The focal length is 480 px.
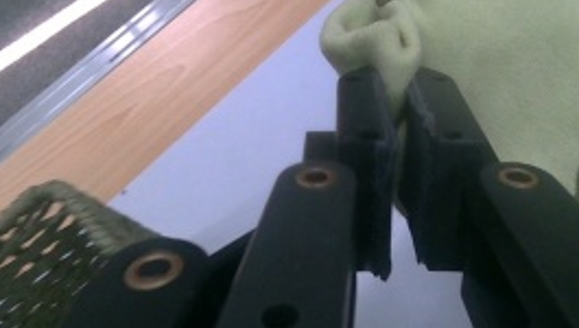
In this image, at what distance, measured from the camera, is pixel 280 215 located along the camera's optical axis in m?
0.073

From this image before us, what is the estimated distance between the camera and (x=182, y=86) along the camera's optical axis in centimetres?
36.8

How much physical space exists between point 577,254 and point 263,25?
34.1cm

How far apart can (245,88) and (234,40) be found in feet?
0.201

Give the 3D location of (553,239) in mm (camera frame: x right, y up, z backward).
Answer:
(37, -11, -62)

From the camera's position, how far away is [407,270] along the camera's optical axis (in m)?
0.265

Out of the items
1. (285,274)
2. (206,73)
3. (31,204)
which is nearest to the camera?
(285,274)

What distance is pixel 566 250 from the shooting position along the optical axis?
0.060 metres

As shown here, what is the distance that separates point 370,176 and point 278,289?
0.036m

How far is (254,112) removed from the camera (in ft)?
1.061

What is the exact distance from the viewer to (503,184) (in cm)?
7.5

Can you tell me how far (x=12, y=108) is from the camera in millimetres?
1222

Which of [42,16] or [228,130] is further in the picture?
[42,16]

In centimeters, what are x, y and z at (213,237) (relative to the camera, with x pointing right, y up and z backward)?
(-4.4, -4.4, -29.6)

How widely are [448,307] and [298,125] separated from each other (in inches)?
5.71

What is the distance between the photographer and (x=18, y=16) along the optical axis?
133.8cm

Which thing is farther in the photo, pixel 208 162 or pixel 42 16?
pixel 42 16

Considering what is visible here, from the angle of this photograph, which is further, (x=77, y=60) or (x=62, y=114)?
(x=77, y=60)

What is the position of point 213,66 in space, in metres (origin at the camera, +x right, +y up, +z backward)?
(-0.056, 0.074, -0.369)

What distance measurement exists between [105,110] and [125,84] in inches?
0.97

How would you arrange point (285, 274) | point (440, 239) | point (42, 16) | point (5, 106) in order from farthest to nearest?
1. point (42, 16)
2. point (5, 106)
3. point (440, 239)
4. point (285, 274)

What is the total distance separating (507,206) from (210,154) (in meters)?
0.263

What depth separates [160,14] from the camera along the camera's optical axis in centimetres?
124.7
